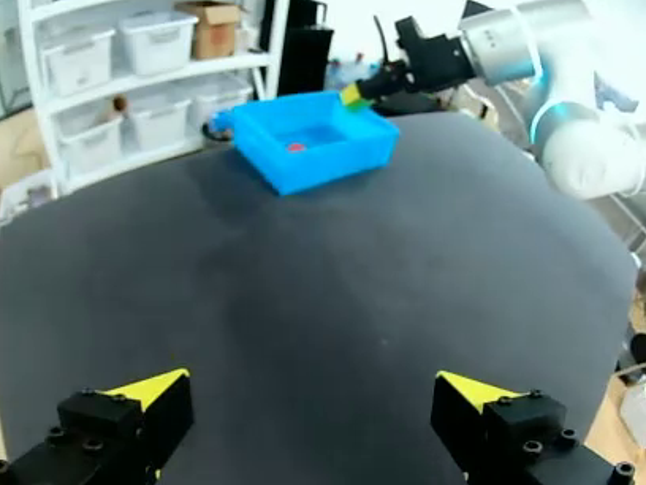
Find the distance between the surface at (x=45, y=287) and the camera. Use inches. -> 10.9 in
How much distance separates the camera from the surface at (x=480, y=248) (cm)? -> 47.2 cm
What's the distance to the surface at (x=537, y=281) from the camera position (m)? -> 0.449 m
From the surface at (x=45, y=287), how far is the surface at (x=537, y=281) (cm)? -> 67.5 cm
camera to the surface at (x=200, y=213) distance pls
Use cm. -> 40.9 cm
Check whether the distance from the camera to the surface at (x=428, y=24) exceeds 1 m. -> yes
